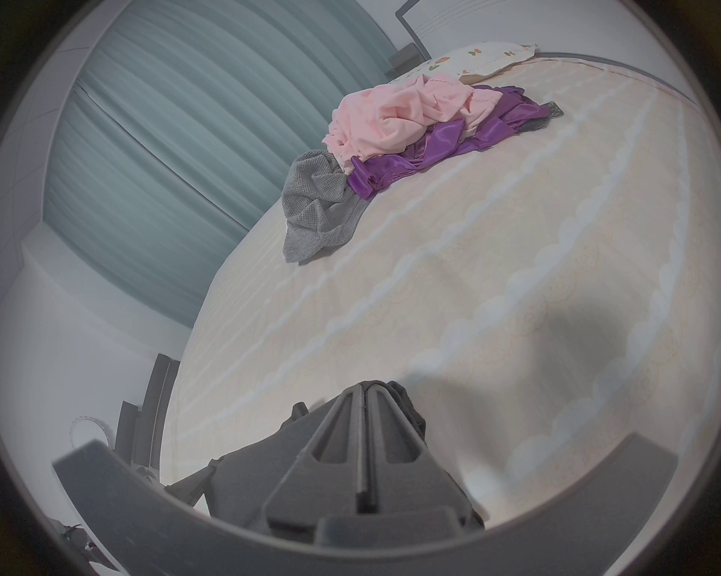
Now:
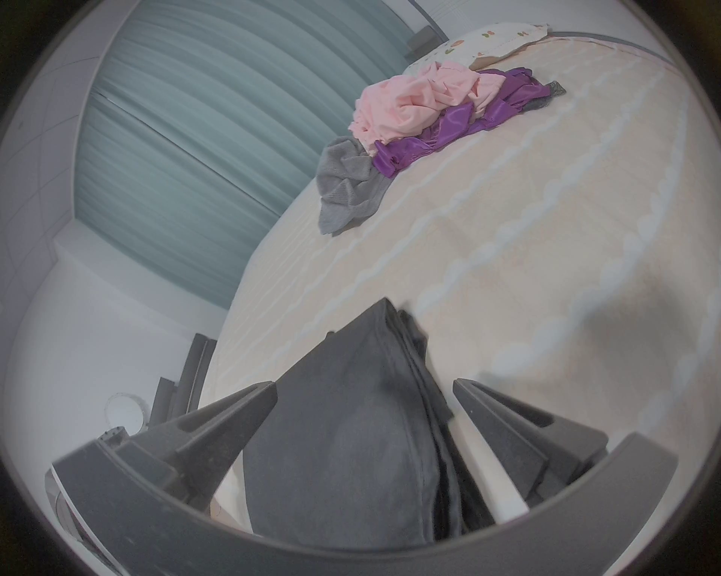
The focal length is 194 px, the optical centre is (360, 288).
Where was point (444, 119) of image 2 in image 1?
[431, 135]
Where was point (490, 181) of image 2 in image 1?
[491, 213]
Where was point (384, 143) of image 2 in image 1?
[362, 160]
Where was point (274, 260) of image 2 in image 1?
[238, 283]
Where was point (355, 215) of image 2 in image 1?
[326, 243]
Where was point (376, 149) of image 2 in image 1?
[353, 167]
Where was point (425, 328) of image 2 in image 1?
[421, 410]
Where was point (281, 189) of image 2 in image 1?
[252, 203]
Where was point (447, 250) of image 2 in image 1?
[444, 303]
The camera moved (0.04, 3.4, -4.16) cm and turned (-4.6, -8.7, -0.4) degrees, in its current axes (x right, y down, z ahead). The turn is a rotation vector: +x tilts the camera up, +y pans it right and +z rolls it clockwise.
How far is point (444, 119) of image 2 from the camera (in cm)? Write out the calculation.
In image 1: (431, 135)
Lens distortion: too large to triangulate
Estimated depth: about 21.6 cm
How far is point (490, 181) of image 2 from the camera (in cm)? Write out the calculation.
In image 1: (491, 213)
Lens distortion: too large to triangulate
Estimated depth: about 15.5 cm
